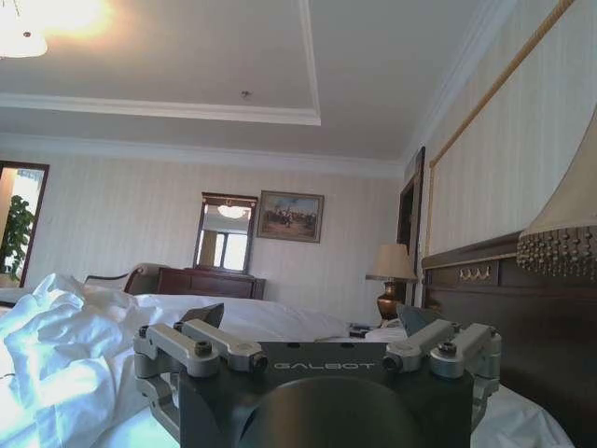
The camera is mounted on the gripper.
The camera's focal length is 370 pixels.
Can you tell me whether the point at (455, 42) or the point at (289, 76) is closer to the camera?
the point at (455, 42)
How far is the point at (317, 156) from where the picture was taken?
around 448 centimeters
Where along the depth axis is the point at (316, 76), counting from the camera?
around 276 centimeters
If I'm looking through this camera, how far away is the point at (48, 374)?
around 86 centimeters
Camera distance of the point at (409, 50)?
around 235 centimeters
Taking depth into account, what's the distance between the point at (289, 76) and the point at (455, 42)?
around 129 centimeters
